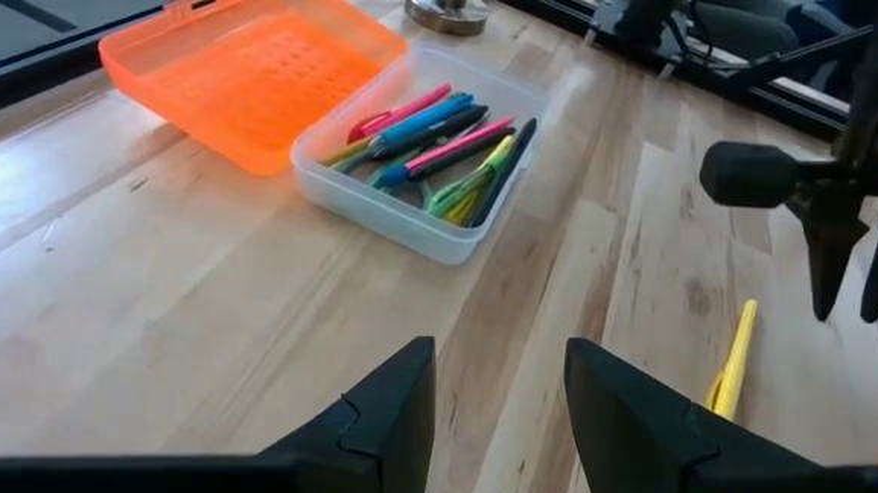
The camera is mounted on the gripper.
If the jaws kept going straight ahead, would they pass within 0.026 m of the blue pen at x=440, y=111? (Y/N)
N
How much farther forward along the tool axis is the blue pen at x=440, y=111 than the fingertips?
about 0.330 m
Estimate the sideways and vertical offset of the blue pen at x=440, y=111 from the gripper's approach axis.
left: 0.030 m, up: 0.046 m
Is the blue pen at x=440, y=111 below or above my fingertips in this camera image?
above
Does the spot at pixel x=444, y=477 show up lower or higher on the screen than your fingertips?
lower
